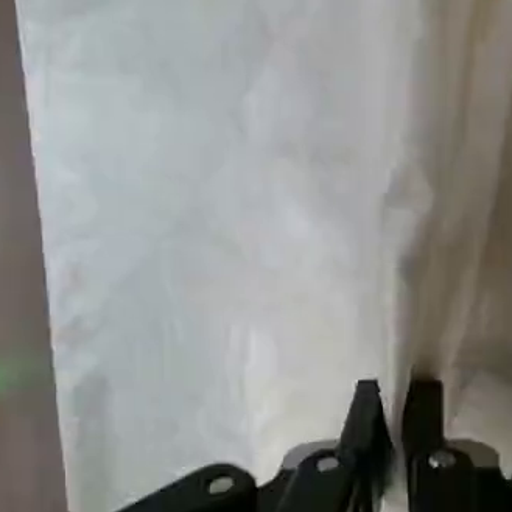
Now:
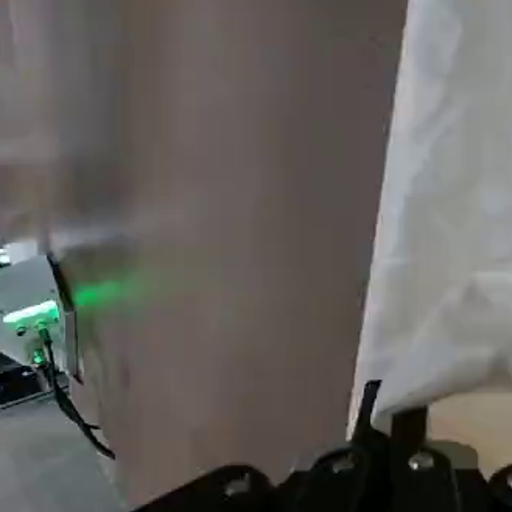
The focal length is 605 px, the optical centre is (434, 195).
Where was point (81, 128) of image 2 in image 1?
out of view
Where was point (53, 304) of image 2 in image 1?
out of view
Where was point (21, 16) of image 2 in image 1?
out of view
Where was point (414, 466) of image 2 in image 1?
on the gripper
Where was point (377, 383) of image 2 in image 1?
on the gripper
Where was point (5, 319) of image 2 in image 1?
out of view
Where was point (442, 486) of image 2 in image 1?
on the gripper
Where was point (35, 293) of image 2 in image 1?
out of view
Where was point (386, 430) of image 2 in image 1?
on the gripper
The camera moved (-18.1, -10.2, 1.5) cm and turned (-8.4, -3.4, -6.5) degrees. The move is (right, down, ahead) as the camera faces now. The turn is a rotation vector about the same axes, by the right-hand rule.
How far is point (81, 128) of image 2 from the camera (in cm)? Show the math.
In image 1: out of view, so can't triangulate
Estimated depth ≈ 78.0 cm
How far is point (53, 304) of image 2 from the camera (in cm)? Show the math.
In image 1: out of view, so can't triangulate
Estimated depth ≈ 101.9 cm
